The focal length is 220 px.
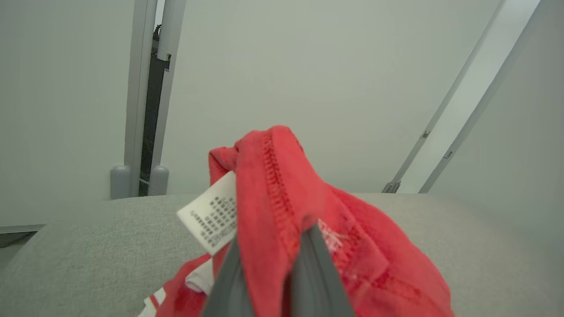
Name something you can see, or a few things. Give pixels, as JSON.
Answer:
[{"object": "white care label", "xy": [211, 216]}]

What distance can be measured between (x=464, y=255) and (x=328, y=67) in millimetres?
503

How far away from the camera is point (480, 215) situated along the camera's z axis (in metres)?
0.605

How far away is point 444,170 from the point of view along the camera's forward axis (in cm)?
91.4

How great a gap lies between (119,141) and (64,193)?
0.169 meters

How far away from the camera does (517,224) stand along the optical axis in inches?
26.36

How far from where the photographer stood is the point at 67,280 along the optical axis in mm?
170

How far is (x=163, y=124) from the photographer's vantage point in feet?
1.570

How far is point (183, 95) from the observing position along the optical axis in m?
0.464

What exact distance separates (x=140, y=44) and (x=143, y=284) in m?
0.401

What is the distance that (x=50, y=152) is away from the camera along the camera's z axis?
0.403m

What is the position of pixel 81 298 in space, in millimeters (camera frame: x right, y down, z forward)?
(-156, 111, 160)

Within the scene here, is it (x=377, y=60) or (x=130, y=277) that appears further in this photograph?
(x=377, y=60)

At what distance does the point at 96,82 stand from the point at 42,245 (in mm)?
307

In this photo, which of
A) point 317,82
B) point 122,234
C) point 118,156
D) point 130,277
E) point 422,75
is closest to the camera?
point 130,277

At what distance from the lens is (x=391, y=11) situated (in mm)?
561

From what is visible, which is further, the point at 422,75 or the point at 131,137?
the point at 422,75

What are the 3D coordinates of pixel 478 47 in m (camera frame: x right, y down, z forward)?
(0.776, -0.432, 0.798)
